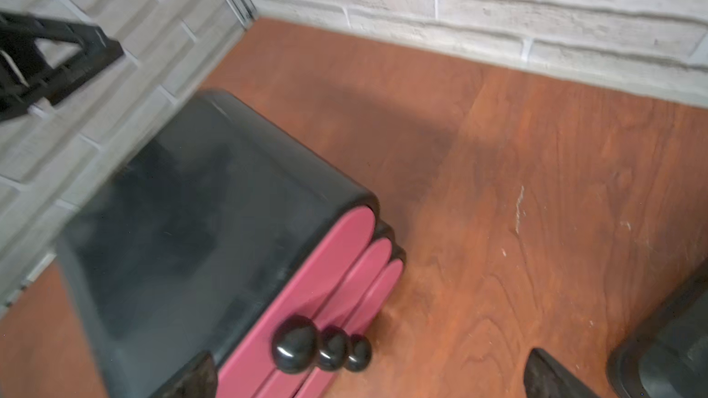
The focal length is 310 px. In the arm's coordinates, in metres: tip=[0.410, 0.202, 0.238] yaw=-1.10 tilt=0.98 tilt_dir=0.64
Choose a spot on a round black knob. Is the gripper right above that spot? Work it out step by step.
Round black knob: at (295, 346)
Spot straight below the gripper: (431, 371)
Gap right in the image ≈ -0.062 m
Gap up in the image ≈ 0.010 m
Image right, in the arm's axes = (cos(yaw), sin(yaw)) = (cos(-1.10), sin(-1.10)) = (0.454, -0.891)
Image up, in the arm's axes = (-sin(yaw), cos(yaw)) = (0.891, 0.454)
Move = gap right · image right + gap up · image up = -0.062 · (0.454, -0.891) + 0.010 · (0.891, 0.454) = (-0.019, 0.060) m
New position = tip + move = (0.410, 0.202) + (-0.019, 0.060) = (0.391, 0.262) m
Distance to move = √((-0.019)² + 0.060²) = 0.063 m
Lined up (within 0.02 m)? 0.063 ≥ 0.02, so no
